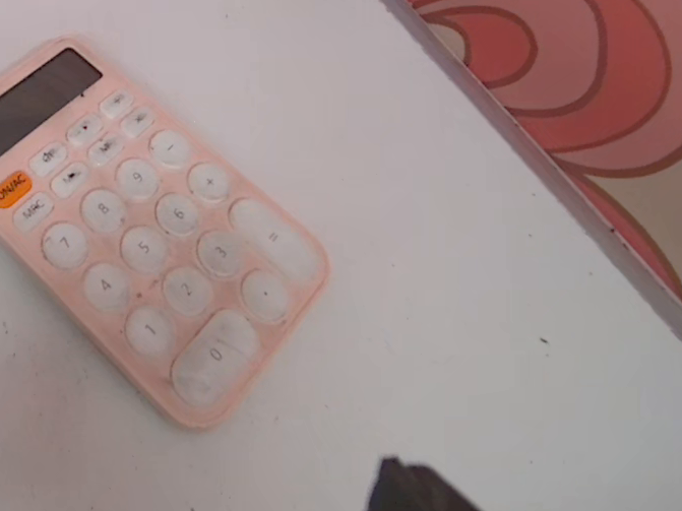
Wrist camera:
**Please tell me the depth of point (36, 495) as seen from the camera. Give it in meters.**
0.202

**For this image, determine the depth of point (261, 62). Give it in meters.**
0.329

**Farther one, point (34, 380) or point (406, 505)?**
point (34, 380)

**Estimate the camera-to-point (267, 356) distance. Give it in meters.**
0.252

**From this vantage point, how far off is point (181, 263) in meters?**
0.251

